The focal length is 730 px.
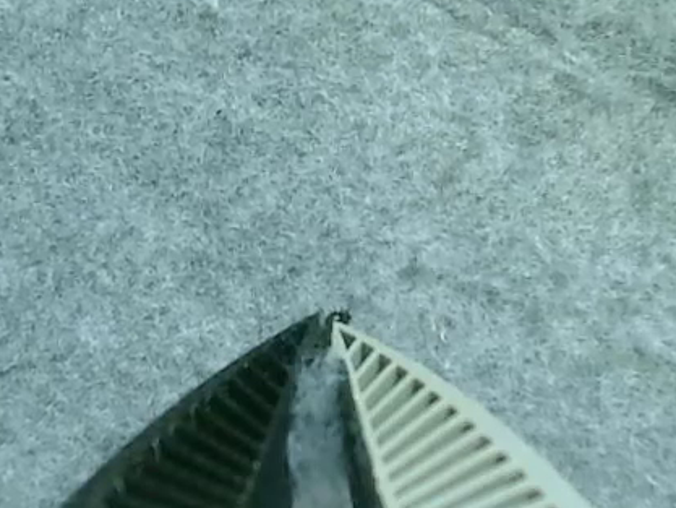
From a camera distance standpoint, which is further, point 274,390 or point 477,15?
point 477,15

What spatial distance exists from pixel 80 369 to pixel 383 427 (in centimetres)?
9.3

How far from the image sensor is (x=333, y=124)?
0.17 meters

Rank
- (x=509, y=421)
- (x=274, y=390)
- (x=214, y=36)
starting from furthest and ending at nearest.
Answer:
(x=214, y=36), (x=509, y=421), (x=274, y=390)

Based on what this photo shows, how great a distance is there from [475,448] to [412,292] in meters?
0.07

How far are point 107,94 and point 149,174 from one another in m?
0.02

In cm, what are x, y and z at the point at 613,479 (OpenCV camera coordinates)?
(5.8, 4.8, 15.6)

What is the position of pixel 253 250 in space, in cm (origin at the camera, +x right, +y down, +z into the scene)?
(-2.0, -0.1, 17.2)

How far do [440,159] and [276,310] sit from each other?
2.05 inches

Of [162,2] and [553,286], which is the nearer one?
[553,286]

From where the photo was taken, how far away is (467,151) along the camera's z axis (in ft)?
0.56

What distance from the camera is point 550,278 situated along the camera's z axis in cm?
16.3

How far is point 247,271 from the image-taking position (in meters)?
0.17

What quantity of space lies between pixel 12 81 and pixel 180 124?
4.6 centimetres

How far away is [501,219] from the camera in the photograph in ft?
0.55

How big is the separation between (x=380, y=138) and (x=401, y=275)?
1.31 inches

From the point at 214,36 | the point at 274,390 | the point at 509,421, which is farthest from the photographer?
the point at 214,36

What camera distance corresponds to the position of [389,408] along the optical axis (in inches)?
4.35

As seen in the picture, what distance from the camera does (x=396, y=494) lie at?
0.303ft

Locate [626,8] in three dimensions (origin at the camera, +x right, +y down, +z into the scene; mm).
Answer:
(69, -58, 172)

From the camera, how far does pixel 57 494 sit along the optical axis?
16.8cm

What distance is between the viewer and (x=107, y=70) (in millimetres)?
184
